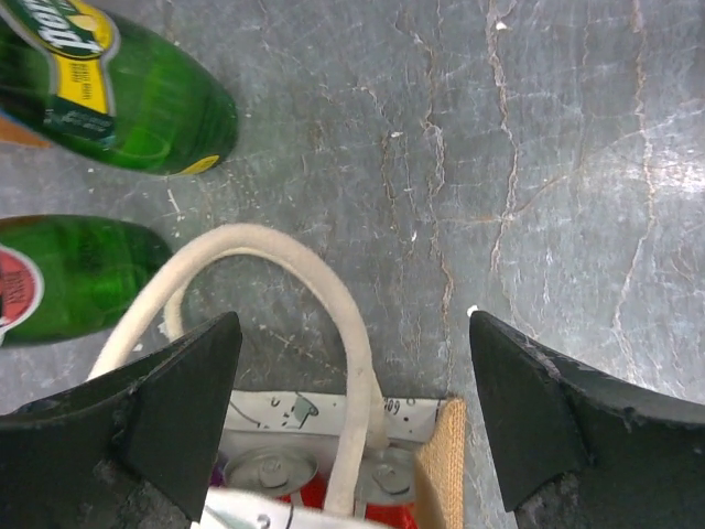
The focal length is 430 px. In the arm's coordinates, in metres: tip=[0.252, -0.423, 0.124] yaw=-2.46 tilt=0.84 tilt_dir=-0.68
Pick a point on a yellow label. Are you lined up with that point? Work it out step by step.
Yellow label: at (204, 164)
Going straight down, the gripper lands at: (360, 312)
Error right in the picture ≈ -0.105 m
Error up in the picture ≈ 0.070 m
Picture right, in the arm's axes = (cos(yaw), sin(yaw)) = (cos(-2.46), sin(-2.46)) = (-0.777, -0.630)
Picture up, in the arm's axes = (-sin(yaw), cos(yaw)) = (0.630, -0.777)
Move = error right * picture right + error up * picture up = -0.105 * (-0.777, -0.630) + 0.070 * (0.630, -0.777) = (0.126, 0.012) m
Target = tip + move = (0.252, -0.423) + (0.126, 0.012) = (0.378, -0.411) m
Length of the move = sqrt(0.126^2 + 0.012^2) = 0.127 m
Lined up (within 0.02 m)? 0.127 >= 0.02, so no
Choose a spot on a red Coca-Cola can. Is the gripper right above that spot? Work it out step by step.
Red Coca-Cola can: at (282, 473)
Going straight down, the gripper lands at: (360, 312)
Error right in the picture ≈ -0.066 m
Error up in the picture ≈ -0.114 m
Picture right, in the arm's axes = (cos(yaw), sin(yaw)) = (cos(-2.46), sin(-2.46)) = (-0.777, -0.630)
Picture up, in the arm's axes = (-sin(yaw), cos(yaw)) = (0.630, -0.777)
Move = error right * picture right + error up * picture up = -0.066 * (-0.777, -0.630) + (-0.114) * (0.630, -0.777) = (-0.021, 0.130) m
Target = tip + move = (0.252, -0.423) + (-0.021, 0.130) = (0.231, -0.293) m
Length of the move = sqrt((-0.021)^2 + 0.130^2) = 0.132 m
Lined up (within 0.02 m)? 0.132 >= 0.02, so no
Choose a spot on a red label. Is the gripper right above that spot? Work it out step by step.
Red label: at (20, 276)
Going straight down, the gripper lands at: (360, 312)
Error right in the picture ≈ -0.144 m
Error up in the picture ≈ 0.013 m
Picture right, in the arm's axes = (cos(yaw), sin(yaw)) = (cos(-2.46), sin(-2.46)) = (-0.777, -0.630)
Picture up, in the arm's axes = (-sin(yaw), cos(yaw)) = (0.630, -0.777)
Move = error right * picture right + error up * picture up = -0.144 * (-0.777, -0.630) + 0.013 * (0.630, -0.777) = (0.120, 0.081) m
Target = tip + move = (0.252, -0.423) + (0.120, 0.081) = (0.372, -0.342) m
Length of the move = sqrt(0.120^2 + 0.081^2) = 0.145 m
Lined up (within 0.02 m)? 0.145 >= 0.02, so no
